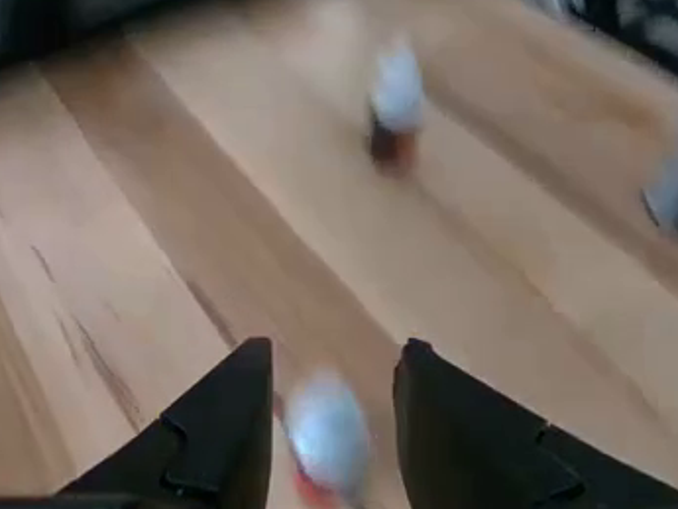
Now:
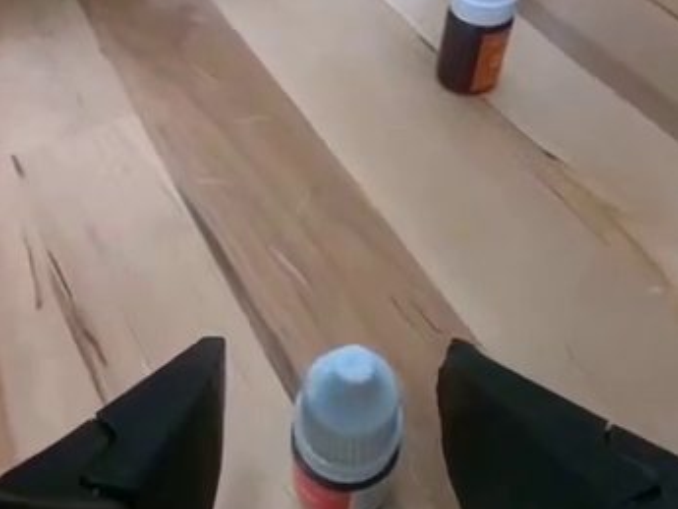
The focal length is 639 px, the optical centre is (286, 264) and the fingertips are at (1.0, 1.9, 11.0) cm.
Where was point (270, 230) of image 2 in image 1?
[250, 294]
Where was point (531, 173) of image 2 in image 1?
[450, 236]
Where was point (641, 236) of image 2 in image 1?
[535, 279]
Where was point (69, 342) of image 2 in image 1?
[104, 390]
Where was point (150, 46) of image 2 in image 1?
[131, 142]
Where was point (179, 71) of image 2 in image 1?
[160, 163]
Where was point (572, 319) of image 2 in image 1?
[487, 345]
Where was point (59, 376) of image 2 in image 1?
[100, 414]
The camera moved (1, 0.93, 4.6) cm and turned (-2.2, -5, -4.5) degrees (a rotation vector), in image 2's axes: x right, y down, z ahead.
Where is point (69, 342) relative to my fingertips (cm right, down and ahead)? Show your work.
Match in image 1: (104, 390)
Lens distortion: small
With the camera's turn undone = (104, 390) rotated by (2.2, 5, 4.5) degrees = (156, 350)
Shift in x = 156 - 69 = 87 px
Pixels from centre = 156 - 286 = -130 px
Depth = (focal length * move right - pixels from centre * move ahead) / shift = (639 * 1 - (-130) * 4.6) / 87 = (639 - (-598)) / 87 = 1237 / 87 = 14.2 cm
Right of the camera = (x - centre x) * depth / focal length = (69 - 286) * 14.2 / 639 = -4.8 cm
Down from the camera = (y - centre y) * depth / focal length = (342 - 264) * 14.2 / 639 = 1.7 cm
From the fingertips = (right, down, depth) - fingertips = (-4.8, 1.7, 14.2) - (1.0, 1.9, 11.0) = (-5.8, -0.2, 3.2) cm
Between the fingers? no
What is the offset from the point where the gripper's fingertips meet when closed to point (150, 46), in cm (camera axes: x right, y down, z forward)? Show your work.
Match in image 1: (131, 142)
Lens distortion: small
With the camera's turn undone = (131, 142) rotated by (2.2, 5, 4.5) degrees = (199, 109)
Shift in y = 109 - 46 = 63 px
Pixels from centre = 109 - 264 = -155 px
Depth = (focal length * move down - pixels from centre * move ahead) / shift = (639 * 0.93 - (-155) * 4.6) / 63 = (594.27 - (-713)) / 63 = 1307.27 / 63 = 20.8 cm
Right of the camera = (x - centre x) * depth / focal length = (150 - 286) * 20.8 / 639 = -4.4 cm
Down from the camera = (y - centre y) * depth / focal length = (46 - 264) * 20.8 / 639 = -7.1 cm
From the fingertips = (right, down, depth) - fingertips = (-4.4, -7.1, 20.8) - (1.0, 1.9, 11.0) = (-5.4, -9.0, 9.8) cm
Between the fingers? no
